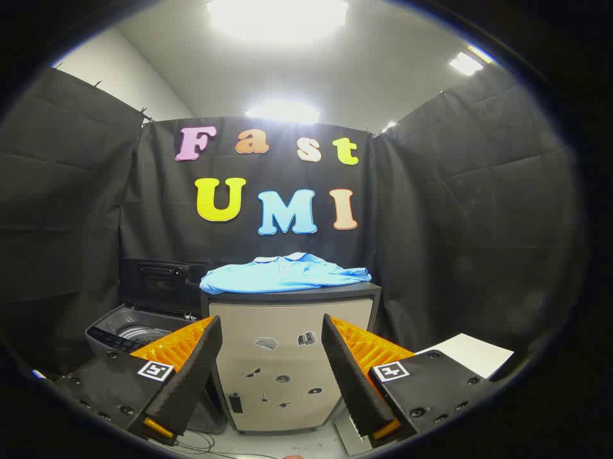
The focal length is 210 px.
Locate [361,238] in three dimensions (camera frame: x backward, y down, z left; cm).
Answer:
(-131.9, 6.1, -35.8)

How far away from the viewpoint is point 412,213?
3.553ft

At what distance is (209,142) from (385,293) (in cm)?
161.6

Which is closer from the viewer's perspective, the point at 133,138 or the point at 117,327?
the point at 117,327

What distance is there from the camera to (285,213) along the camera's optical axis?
1.27m

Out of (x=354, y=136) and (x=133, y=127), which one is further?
(x=354, y=136)

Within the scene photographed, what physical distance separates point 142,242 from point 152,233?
95 millimetres

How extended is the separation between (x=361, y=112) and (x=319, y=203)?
2.25m

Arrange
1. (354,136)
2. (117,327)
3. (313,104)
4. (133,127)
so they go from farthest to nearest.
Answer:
(313,104) → (354,136) → (133,127) → (117,327)

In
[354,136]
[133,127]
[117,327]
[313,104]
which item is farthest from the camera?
[313,104]

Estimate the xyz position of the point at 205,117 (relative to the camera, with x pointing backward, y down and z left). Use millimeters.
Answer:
(-1245, -1005, 731)

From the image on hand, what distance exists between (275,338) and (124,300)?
2.184 ft

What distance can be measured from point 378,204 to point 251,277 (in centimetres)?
112.6

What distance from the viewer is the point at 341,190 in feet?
4.43

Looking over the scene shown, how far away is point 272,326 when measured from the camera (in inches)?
15.47

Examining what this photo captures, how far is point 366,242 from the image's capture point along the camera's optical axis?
132.1 cm

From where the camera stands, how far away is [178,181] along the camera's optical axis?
1.12 m

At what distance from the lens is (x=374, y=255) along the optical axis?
1.30 metres

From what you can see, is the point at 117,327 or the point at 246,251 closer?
the point at 117,327

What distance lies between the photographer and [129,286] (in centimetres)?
56.0

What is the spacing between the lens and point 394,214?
120.0 centimetres

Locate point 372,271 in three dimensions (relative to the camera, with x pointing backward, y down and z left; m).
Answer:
(-1.286, 0.303, -0.434)

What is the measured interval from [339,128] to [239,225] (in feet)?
3.88
